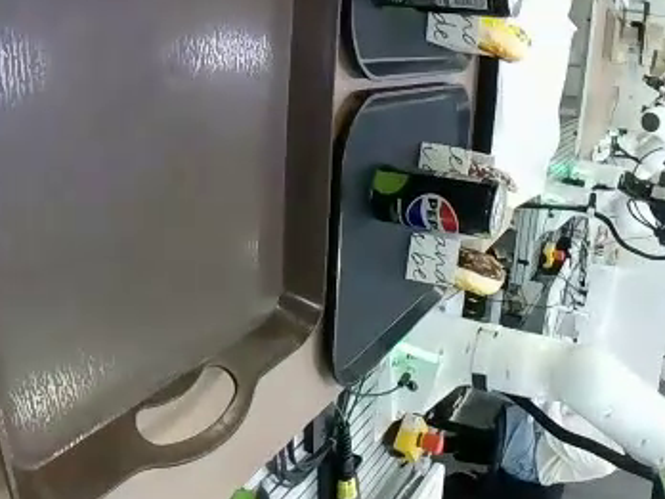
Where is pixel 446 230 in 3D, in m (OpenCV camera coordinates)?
(0.097, -0.017, 0.590)

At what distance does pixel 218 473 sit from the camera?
466 mm

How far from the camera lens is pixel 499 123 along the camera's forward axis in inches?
34.33

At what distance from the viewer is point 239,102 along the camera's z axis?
40.9cm

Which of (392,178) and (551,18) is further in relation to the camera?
(551,18)

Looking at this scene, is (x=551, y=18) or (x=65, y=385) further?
(x=551, y=18)

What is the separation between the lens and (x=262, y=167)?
446 mm

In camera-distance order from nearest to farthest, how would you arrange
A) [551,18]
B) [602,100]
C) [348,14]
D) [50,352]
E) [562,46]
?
[50,352], [348,14], [551,18], [562,46], [602,100]

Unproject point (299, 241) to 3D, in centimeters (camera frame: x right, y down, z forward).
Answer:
(-2.4, -0.5, 49.1)

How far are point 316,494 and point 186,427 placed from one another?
69.3 centimetres

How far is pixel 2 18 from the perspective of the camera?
9.67 inches

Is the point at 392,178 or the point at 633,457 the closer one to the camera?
the point at 392,178

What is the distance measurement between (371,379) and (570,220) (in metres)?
1.773

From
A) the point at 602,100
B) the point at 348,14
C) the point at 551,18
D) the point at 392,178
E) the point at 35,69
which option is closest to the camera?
the point at 35,69

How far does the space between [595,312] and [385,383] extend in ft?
6.129

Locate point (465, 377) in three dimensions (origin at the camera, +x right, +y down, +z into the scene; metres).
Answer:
(0.226, 0.220, 1.161)

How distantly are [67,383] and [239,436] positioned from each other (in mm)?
194

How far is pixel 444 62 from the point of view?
0.728m

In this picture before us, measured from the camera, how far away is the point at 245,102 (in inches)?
16.30

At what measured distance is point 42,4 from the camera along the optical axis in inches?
10.34

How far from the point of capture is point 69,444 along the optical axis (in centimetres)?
32.5

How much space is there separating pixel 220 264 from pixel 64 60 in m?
0.176

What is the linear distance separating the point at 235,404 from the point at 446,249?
0.365 metres
